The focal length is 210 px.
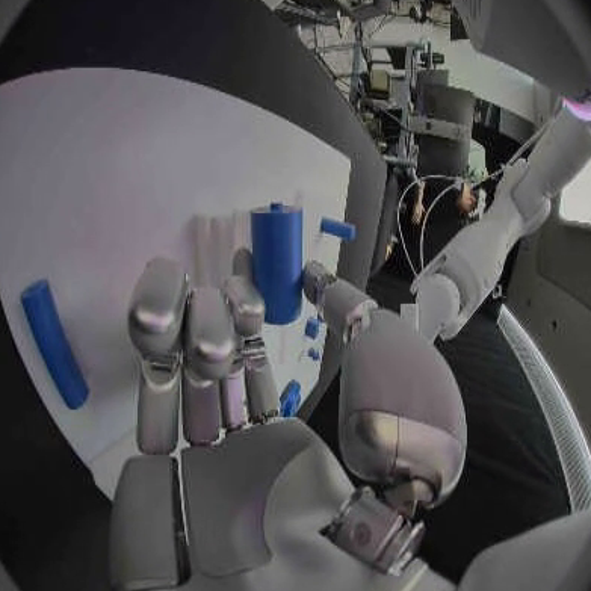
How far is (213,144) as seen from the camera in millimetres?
110

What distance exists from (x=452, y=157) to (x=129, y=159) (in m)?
1.397

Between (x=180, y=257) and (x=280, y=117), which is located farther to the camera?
(x=280, y=117)

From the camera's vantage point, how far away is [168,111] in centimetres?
7.9

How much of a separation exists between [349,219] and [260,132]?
0.268m

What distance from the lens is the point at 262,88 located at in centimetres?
12.8

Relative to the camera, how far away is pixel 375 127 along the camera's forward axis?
121.2 cm

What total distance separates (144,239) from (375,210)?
59.3 centimetres

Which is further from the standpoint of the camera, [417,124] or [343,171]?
[417,124]

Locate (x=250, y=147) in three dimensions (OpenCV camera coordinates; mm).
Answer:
(-32, -88, 135)

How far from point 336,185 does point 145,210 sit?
254 mm

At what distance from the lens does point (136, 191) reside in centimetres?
7.9

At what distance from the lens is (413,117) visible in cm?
93.5

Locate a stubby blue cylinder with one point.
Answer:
(275, 260)

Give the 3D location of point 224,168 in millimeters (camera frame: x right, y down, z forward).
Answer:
(-47, -68, 122)

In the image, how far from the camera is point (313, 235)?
0.810 ft

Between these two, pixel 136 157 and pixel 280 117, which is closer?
pixel 136 157

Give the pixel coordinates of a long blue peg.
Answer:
(55,343)

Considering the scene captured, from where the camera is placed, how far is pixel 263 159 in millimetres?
150
